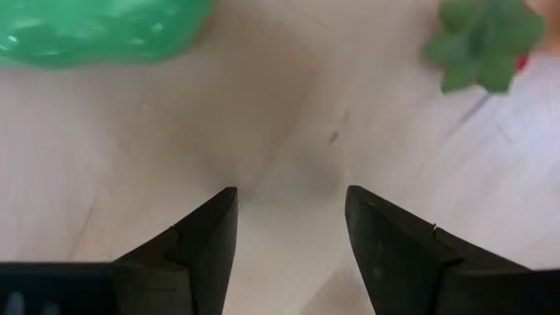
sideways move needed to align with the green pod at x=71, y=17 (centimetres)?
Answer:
left by 5.0 cm
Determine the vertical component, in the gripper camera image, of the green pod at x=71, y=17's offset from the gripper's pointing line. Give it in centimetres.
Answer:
up by 5.9 cm
